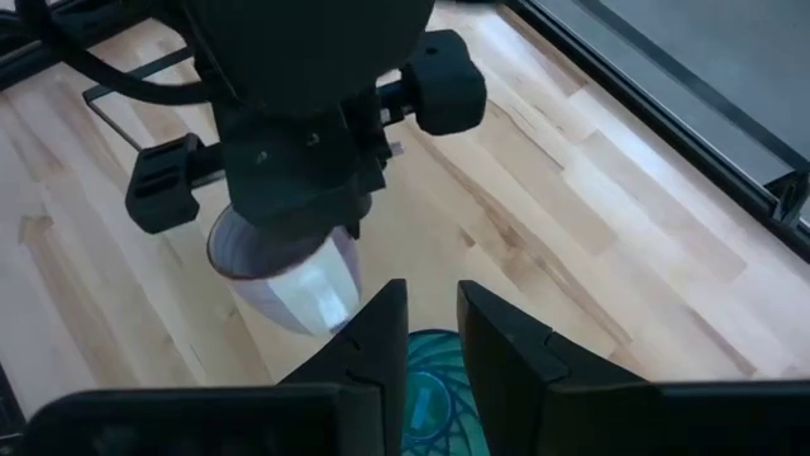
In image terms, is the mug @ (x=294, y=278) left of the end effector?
Yes

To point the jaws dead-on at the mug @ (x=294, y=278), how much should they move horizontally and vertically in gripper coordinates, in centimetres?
7.5 centimetres to the left, then 5.7 centimetres down

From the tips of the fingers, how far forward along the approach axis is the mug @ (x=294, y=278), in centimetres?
12.0 centimetres

